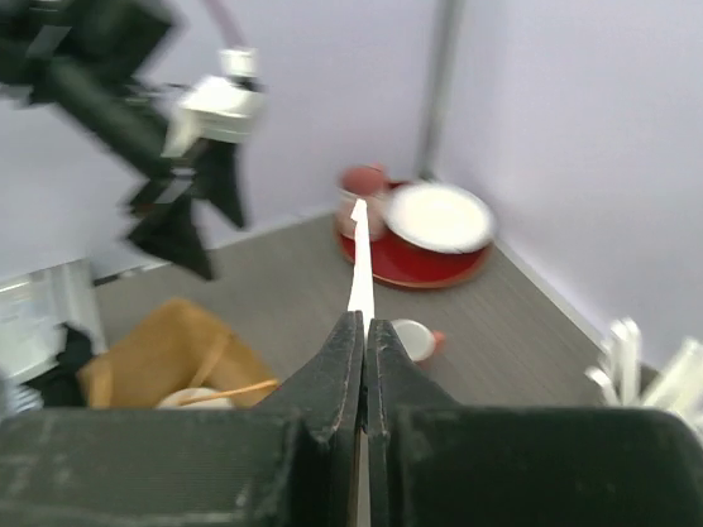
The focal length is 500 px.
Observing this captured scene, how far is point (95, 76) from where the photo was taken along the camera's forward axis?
1.227 ft

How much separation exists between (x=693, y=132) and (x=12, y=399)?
38.38 inches

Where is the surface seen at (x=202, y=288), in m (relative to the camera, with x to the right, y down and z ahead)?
(-0.252, 0.043, 0.855)

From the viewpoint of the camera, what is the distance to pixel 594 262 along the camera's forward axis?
78.9 centimetres

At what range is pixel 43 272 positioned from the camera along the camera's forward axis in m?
0.872

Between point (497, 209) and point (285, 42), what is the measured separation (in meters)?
0.497

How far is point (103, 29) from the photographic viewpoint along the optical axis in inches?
13.80

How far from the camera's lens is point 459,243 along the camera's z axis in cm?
88.0

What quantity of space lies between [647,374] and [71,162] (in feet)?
2.908

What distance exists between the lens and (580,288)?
83.2cm

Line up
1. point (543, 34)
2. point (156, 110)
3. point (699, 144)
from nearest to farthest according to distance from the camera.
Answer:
point (156, 110), point (699, 144), point (543, 34)

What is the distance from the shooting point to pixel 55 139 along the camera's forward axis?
755 millimetres

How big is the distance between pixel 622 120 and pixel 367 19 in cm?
45.7

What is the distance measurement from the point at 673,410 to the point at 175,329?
562mm

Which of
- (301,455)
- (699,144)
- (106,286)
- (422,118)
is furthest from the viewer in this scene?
(422,118)

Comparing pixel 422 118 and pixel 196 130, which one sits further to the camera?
pixel 422 118

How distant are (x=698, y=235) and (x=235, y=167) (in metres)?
0.584

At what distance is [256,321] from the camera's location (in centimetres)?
80.7

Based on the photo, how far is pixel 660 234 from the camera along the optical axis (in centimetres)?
66.8

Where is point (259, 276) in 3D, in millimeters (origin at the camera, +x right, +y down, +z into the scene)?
(-159, 22, 875)

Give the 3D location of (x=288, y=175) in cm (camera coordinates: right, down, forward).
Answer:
(-12.4, -17.7, 100.4)

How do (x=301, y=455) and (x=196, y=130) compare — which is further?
(x=196, y=130)

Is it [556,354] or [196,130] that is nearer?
[196,130]
